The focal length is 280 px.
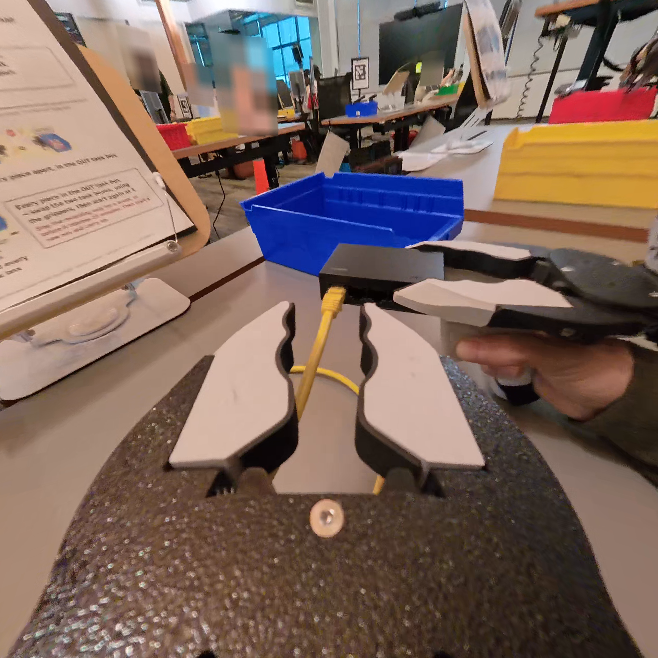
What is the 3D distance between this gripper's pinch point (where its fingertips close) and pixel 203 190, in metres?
4.735

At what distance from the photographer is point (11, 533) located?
204 mm

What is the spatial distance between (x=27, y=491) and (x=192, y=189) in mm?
352

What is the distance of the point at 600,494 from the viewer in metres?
0.184

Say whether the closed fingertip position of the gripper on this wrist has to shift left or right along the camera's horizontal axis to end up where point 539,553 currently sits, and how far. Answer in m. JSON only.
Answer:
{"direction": "right", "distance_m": 0.037}

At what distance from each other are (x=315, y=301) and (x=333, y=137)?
3301 millimetres

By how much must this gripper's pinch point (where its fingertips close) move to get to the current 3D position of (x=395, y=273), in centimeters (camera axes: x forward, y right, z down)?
(4.0, 4.5, -2.6)

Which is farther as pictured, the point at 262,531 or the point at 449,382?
the point at 449,382

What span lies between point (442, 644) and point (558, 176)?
2.276 ft

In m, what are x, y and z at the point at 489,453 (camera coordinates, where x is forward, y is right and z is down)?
(0.064, 0.037, 0.029)

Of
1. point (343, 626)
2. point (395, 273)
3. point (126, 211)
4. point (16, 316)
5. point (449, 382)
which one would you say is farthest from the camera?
point (126, 211)

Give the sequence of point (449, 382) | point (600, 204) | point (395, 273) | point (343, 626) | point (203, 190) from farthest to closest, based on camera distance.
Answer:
point (203, 190) > point (600, 204) > point (395, 273) > point (449, 382) > point (343, 626)

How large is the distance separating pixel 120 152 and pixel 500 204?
639 millimetres

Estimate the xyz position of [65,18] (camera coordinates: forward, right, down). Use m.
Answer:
(4.728, -4.517, -5.321)

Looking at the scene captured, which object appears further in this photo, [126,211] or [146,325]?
[146,325]

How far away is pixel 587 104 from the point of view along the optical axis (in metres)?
1.001

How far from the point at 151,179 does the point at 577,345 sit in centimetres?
44.2

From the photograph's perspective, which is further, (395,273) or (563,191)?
(563,191)

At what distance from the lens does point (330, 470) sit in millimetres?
215

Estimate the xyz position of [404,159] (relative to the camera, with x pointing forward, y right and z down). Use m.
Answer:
(0.960, 0.264, -0.590)

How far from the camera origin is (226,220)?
2918 millimetres

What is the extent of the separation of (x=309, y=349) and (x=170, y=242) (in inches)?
8.13

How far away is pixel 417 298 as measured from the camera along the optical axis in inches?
6.56

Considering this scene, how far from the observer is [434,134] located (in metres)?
3.461

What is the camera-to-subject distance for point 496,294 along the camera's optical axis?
15.8cm

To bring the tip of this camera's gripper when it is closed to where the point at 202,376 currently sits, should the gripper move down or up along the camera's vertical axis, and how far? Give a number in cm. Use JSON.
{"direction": "down", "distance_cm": 2.5}

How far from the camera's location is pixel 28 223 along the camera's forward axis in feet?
0.840
